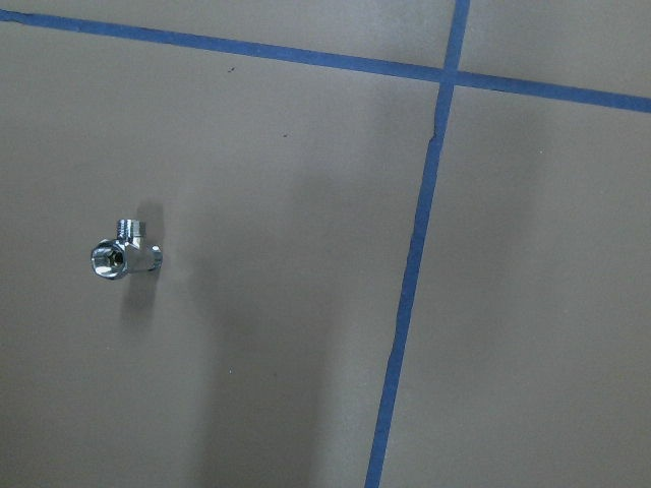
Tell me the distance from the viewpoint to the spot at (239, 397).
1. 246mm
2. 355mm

2

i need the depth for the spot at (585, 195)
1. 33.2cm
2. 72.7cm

1

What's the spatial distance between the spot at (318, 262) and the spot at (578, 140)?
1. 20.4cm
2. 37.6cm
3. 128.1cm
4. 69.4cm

1

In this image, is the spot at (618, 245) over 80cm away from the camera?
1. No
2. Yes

1

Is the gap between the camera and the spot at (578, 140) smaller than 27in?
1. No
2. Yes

2

